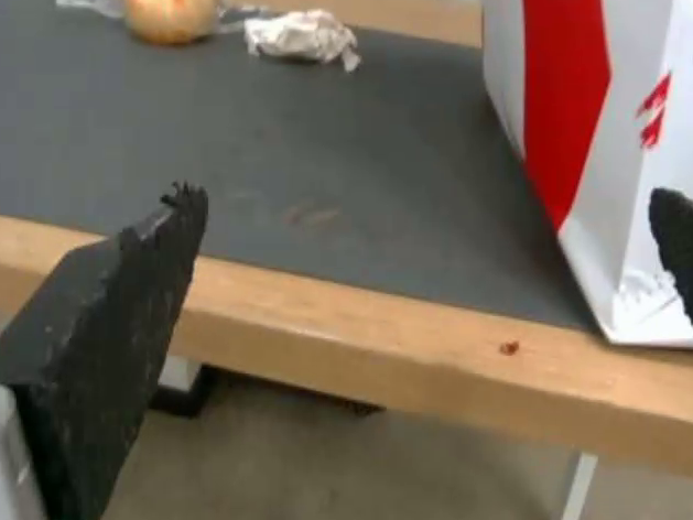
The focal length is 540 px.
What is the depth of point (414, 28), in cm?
66.0
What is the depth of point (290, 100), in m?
0.407
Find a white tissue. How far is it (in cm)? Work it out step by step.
Position in the image: (300, 33)
Opposite edges: (243, 24), (356, 45)
Size in pixels = sqrt((356 - 243)**2 + (45 - 24)**2) = 115 px
Physical size ~ 10.2 cm
Depth = focal length * physical size / size in pixels = 540 * 10.2 / 115 = 47.9 cm
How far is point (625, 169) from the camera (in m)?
0.209
